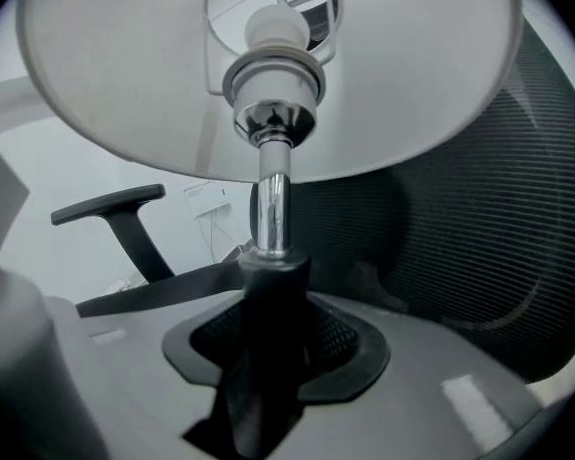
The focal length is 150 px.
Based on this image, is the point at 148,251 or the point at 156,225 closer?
the point at 148,251

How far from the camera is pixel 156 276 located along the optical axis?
0.237 metres

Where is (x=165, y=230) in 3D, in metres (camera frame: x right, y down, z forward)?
(-0.717, 0.014, 0.735)

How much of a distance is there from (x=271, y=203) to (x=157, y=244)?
0.968 m

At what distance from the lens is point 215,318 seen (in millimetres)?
66

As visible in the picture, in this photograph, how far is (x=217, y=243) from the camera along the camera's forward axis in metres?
1.017

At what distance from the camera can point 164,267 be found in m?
0.247

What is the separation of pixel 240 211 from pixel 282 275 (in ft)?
3.775

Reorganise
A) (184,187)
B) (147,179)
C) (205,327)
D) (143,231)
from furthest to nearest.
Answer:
1. (184,187)
2. (147,179)
3. (143,231)
4. (205,327)

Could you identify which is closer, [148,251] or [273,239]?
[273,239]

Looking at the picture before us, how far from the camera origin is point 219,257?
3.387ft

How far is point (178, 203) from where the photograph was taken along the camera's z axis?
79.0 centimetres

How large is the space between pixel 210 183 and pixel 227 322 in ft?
3.544

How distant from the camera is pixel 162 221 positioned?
2.358 feet

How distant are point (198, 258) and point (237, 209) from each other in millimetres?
467

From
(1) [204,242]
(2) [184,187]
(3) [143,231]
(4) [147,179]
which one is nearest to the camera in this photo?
(3) [143,231]

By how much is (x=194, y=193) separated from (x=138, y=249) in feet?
2.575

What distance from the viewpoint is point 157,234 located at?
69.8 centimetres

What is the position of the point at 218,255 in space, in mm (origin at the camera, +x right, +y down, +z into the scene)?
(-497, 190, 1025)

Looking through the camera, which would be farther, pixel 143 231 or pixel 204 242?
pixel 204 242

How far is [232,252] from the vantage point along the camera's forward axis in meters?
1.131

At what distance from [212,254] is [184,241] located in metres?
0.221

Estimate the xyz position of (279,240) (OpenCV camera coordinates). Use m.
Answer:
(-0.004, 0.006, 0.084)
